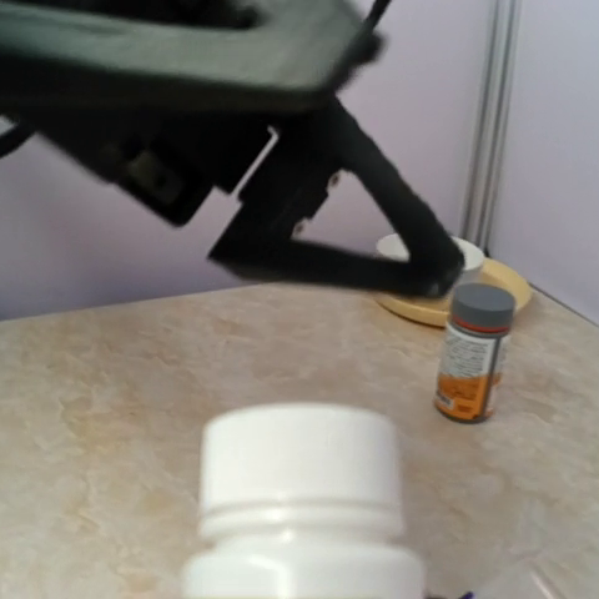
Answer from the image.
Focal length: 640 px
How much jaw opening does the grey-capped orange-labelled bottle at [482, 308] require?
Approximately 4.8 centimetres.
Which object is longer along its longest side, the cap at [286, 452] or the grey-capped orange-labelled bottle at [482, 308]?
In real life, the grey-capped orange-labelled bottle.
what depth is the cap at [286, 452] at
Approximately 7.7 centimetres.
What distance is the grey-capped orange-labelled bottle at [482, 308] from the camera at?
That's 47.9 centimetres.
